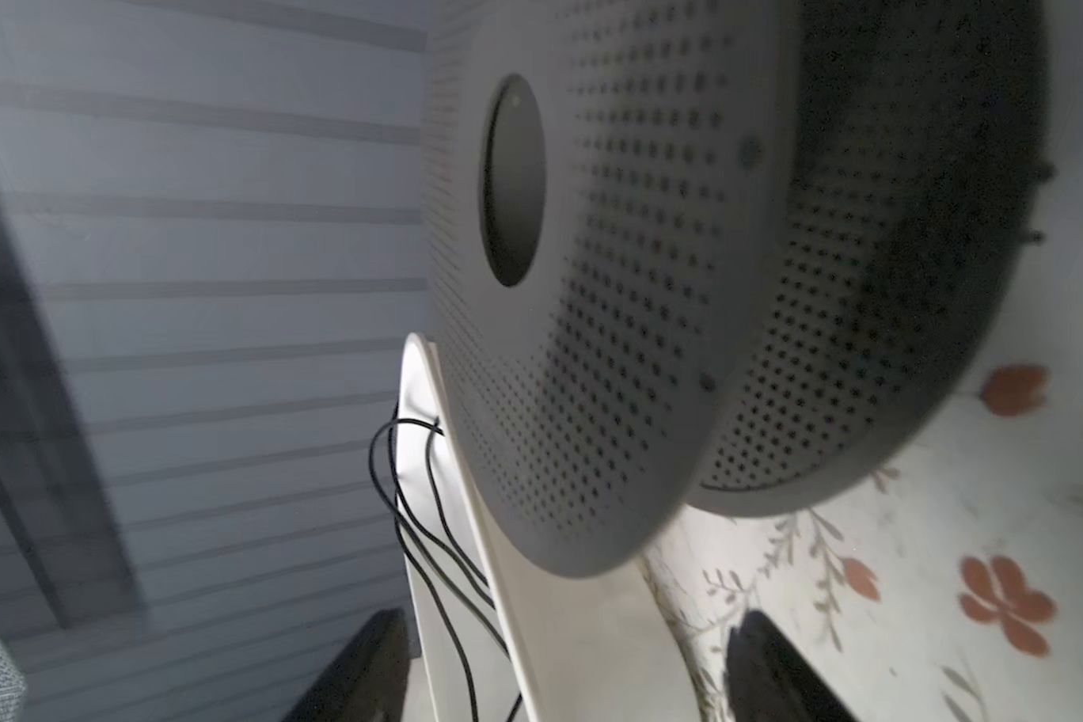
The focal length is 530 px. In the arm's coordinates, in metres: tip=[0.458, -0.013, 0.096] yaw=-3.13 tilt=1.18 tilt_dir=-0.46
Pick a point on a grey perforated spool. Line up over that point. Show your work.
Grey perforated spool: at (626, 9)
Going straight down, the gripper lands at: (866, 553)
Error right in the image ≈ 0.005 m (as if seen from straight overhead; perspective puts the point's pixel left of the landing spot)
Error up in the image ≈ 0.102 m
Image right, in the arm's axes = (cos(yaw), sin(yaw)) = (cos(-3.13), sin(-3.13)) = (-1.000, -0.012)
Image up, in the arm's axes = (-sin(yaw), cos(yaw)) = (0.012, -1.000)
Move = error right × image right + error up × image up = 0.005 × (-1.000, -0.012) + 0.102 × (0.012, -1.000) = (-0.004, -0.102) m
Target = tip + move = (0.458, -0.013) + (-0.004, -0.102) = (0.454, -0.115) m
Length of the move = √((-0.004)² + (-0.102)²) = 0.102 m
Already lined up (within 0.02 m)? 0.102 ≥ 0.02, so no
